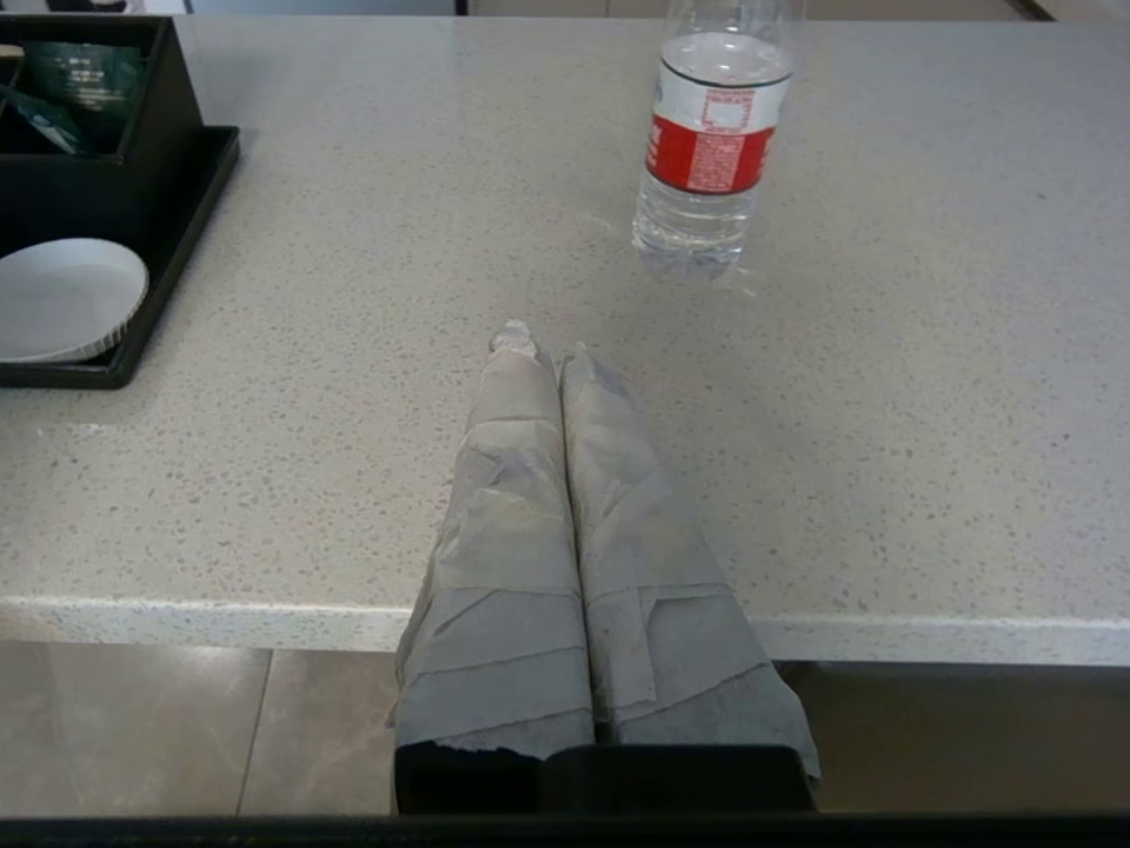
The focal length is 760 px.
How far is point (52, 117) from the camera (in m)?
0.452
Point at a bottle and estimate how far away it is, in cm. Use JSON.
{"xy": [730, 37], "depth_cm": 35.7}
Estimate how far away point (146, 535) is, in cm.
33.4
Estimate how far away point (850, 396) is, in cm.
38.7
